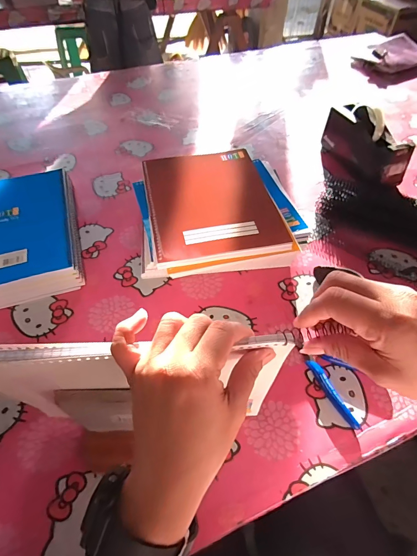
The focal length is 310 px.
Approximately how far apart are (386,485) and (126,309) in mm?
1161

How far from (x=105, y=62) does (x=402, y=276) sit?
167.2cm

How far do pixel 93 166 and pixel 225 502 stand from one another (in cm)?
66.6

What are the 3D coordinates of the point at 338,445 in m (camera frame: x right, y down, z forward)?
(0.154, 0.198, 0.371)

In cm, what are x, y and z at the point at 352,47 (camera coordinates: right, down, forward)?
(49.5, -79.5, 108.4)

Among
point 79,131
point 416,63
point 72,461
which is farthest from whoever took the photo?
point 416,63

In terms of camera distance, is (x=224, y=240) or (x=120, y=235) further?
(x=120, y=235)

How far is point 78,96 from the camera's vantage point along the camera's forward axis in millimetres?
902

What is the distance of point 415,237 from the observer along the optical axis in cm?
55.7

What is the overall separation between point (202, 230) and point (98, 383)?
0.876 feet

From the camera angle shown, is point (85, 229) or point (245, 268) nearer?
point (245, 268)

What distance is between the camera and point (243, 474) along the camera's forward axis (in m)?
0.352

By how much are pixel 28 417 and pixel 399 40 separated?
1472 millimetres

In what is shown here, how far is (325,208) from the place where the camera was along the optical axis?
1.964 ft

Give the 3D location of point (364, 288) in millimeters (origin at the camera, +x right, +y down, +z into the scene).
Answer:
(100, 7, 202)

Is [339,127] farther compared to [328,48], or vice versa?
[328,48]

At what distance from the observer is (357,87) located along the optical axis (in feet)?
3.183

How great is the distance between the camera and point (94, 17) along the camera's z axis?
1.384m

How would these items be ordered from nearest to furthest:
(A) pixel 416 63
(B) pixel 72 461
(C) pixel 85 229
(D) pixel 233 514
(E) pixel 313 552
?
(D) pixel 233 514
(B) pixel 72 461
(E) pixel 313 552
(C) pixel 85 229
(A) pixel 416 63

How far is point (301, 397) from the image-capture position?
402 mm

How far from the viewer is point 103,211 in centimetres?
60.8

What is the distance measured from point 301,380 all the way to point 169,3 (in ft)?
6.053

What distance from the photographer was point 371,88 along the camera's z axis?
3.151 ft
